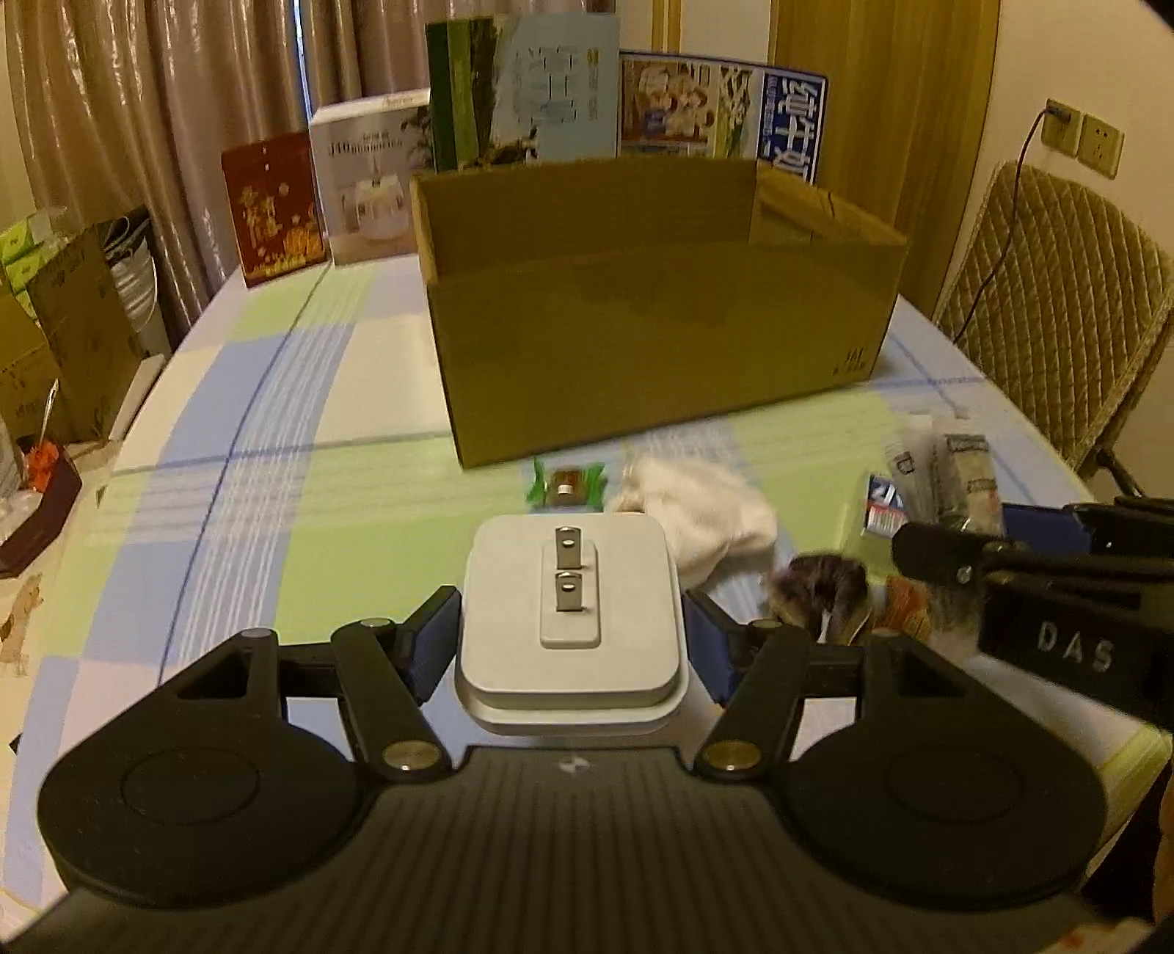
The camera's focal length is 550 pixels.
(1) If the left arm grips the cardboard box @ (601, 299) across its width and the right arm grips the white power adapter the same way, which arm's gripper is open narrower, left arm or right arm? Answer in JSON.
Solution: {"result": "right arm"}
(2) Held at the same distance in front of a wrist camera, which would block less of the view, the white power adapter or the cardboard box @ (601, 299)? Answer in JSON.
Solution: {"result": "the white power adapter"}
